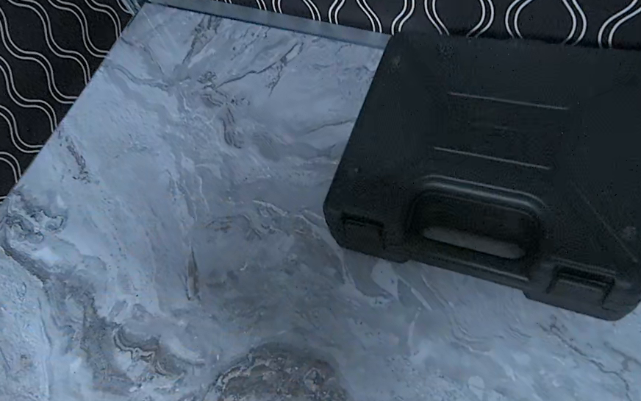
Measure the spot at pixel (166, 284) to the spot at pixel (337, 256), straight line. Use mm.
173 mm
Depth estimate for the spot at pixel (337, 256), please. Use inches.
17.7 in
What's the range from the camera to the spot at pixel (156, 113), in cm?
60.1 cm
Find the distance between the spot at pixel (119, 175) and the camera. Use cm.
56.7 cm
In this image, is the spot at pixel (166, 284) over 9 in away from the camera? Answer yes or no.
yes
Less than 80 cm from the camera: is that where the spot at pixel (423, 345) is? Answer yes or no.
yes
